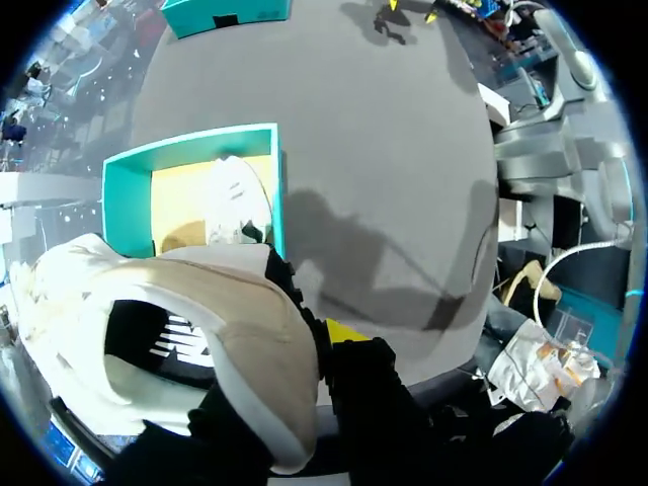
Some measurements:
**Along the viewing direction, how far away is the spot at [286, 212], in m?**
Approximately 0.390 m.

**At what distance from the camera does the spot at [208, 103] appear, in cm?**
The spot at [208, 103] sits about 33.2 cm away.

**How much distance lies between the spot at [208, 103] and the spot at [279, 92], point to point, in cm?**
About 15.2 cm.

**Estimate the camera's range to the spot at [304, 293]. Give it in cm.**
Somewhere near 41.8 cm.

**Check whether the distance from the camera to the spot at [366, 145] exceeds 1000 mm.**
Nope

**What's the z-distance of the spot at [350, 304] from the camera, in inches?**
Estimated at 17.2 in.

